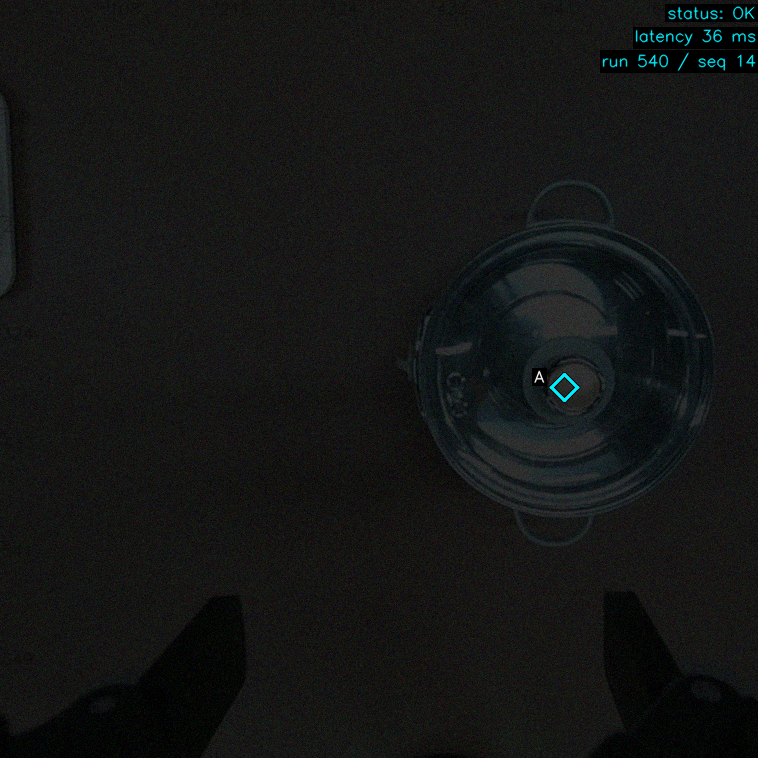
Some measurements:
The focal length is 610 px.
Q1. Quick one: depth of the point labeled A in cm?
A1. ~44.4 cm

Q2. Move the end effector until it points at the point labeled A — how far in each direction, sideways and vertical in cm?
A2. Right 8.6 cm and up 2.2 cm

